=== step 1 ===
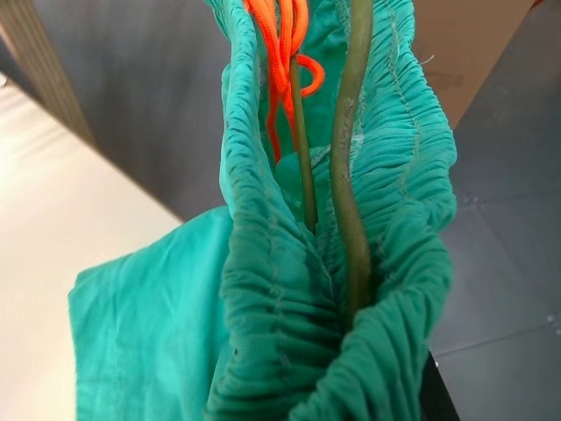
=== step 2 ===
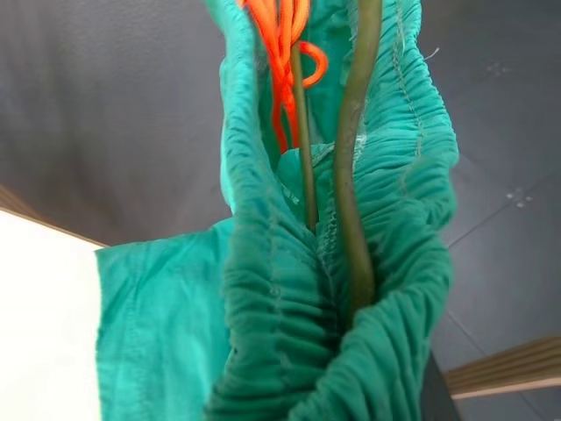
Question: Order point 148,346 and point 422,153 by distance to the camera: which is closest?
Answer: point 422,153

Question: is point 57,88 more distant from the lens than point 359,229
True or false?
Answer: True.

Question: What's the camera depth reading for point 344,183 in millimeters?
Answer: 93

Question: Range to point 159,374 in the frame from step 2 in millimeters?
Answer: 113

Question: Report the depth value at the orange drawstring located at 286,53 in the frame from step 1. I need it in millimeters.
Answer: 124

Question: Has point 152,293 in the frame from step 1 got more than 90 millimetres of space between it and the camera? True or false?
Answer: True.

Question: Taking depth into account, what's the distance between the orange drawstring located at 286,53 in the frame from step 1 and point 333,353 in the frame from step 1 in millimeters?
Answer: 101

